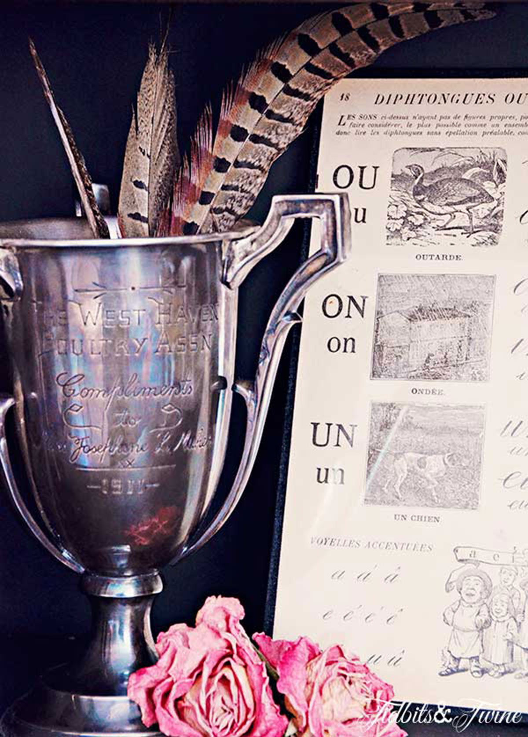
As the crow flies, the trophy stem at (115, 633) to the dark brown feather at (72, 154) is 187mm.
The range from the camera to the trophy stem at (115, 633) is 696mm.
The distance from the camera to the dark brown feather at (72, 154) is 670mm.
The actual distance between the point at (213, 74) and the trophy cup handle at (281, 315) is close to 132mm.
The segment joining the point at (150, 426) and the point at (392, 19) has a length of 189mm.
Relative to the camera, the trophy cup handle at (281, 315) sits at a depth of 683mm.
From where the picture was taken, the point at (150, 426) is about 662mm away.
